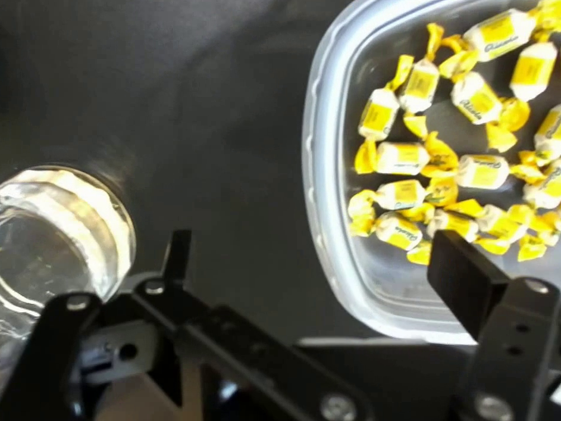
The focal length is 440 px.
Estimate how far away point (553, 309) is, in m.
0.105
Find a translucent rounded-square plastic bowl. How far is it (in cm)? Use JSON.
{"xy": [376, 31], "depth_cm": 17.6}
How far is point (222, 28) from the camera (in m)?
0.226
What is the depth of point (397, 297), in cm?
22.2
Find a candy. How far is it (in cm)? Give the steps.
Position in the image: (498, 34)
Edges: (493, 16), (510, 50)
Apparent size = sqrt((510 - 493)**2 + (50 - 16)**2) = 38 px
Physical size ~ 1.7 cm
Depth = focal length * physical size / apparent size = 440 * 1.7 / 38 = 19.7 cm
